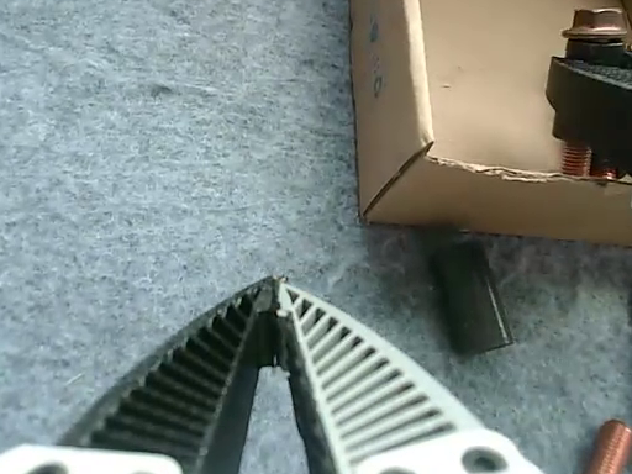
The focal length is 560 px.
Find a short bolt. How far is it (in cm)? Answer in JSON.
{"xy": [604, 461], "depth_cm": 17.4}
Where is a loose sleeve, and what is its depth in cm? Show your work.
Position in the image: (472, 299)
Edge pixels: (451, 242), (485, 352)
Size in the image = sqrt((485 - 451)^2 + (352 - 242)^2) = 115 px
Actual size: about 3.7 cm
Distance from the camera = focal length * actual size / size in the image = 560 * 3.7 / 115 = 18.0 cm
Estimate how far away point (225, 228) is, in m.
0.183
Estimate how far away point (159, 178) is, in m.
0.185
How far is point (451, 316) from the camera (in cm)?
18.5
